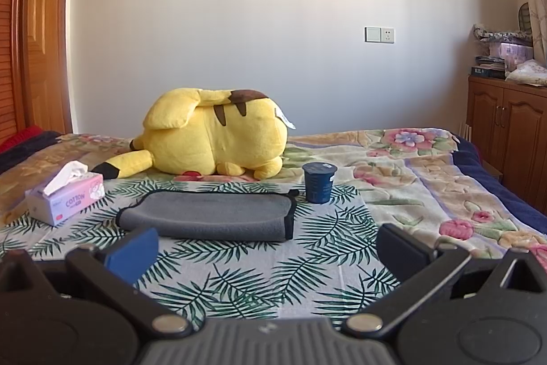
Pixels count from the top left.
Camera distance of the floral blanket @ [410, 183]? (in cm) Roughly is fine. 75 centimeters.
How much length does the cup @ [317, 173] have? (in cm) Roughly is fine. around 8 centimeters
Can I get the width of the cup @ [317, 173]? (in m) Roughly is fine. My estimate is 0.05 meters.
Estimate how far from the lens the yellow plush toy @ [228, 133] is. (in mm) 816 millimeters, roughly.
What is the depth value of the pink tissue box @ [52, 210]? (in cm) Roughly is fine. Approximately 49 centimeters.
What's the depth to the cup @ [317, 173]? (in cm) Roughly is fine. Its depth is about 61 centimeters.
